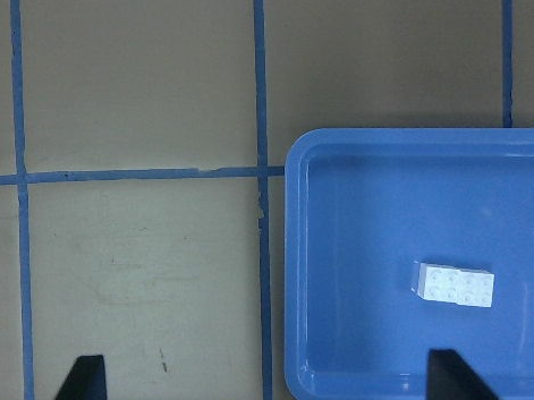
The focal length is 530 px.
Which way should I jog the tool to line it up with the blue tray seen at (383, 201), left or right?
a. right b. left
a. right

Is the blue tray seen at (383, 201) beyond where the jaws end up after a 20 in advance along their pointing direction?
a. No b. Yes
a. No

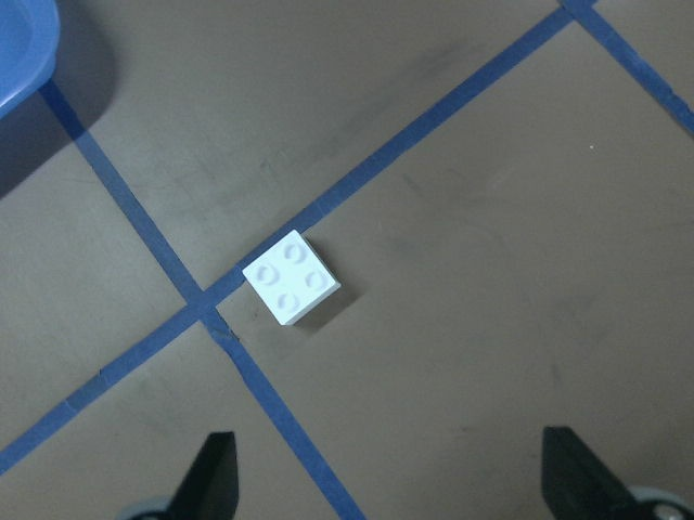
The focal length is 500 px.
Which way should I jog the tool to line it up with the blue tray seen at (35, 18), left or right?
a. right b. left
b. left

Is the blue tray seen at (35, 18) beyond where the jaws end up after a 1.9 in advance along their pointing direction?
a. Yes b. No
a. Yes

